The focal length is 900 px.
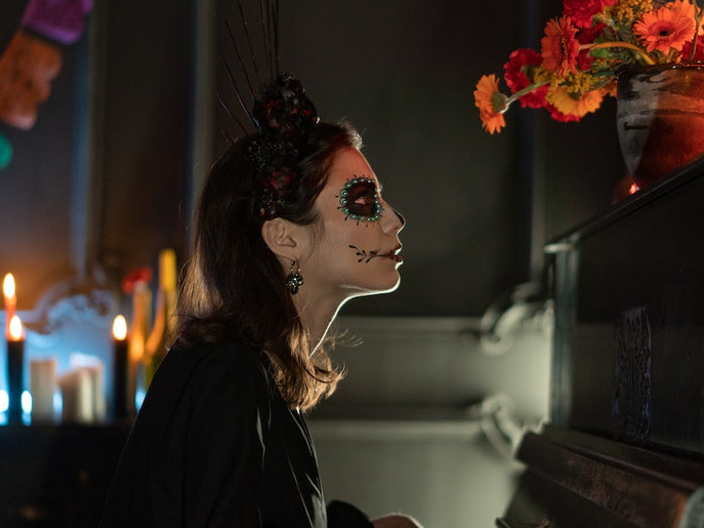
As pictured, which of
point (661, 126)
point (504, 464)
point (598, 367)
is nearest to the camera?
point (661, 126)

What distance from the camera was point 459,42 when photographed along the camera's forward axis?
3085 mm

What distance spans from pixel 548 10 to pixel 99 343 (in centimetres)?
191

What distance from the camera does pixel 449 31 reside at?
3.09 m

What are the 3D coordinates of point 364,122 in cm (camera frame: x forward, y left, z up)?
(308, -4, 49)

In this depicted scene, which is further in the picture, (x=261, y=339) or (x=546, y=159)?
(x=546, y=159)

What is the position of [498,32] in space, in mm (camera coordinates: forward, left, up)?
(3082, -508, 803)

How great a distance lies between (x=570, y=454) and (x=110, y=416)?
1716 millimetres

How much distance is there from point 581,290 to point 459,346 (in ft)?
3.93

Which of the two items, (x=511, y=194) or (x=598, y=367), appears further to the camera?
(x=511, y=194)

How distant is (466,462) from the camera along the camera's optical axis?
2.99 m

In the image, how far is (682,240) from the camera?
4.12ft

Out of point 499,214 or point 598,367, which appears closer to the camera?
point 598,367

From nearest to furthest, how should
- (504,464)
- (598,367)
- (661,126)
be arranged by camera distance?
1. (661,126)
2. (598,367)
3. (504,464)

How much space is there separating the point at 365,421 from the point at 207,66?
1323mm

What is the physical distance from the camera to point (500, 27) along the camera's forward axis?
3.08 meters

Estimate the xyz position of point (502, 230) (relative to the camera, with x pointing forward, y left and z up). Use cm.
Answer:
(307, -52, 12)

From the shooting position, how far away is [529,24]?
3.05 m

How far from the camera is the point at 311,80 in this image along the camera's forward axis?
309 centimetres

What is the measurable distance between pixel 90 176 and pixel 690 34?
2.21 metres

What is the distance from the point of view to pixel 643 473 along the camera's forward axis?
119 cm

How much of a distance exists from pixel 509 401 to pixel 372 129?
1.04 m

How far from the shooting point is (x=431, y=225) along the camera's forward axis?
3.07 metres
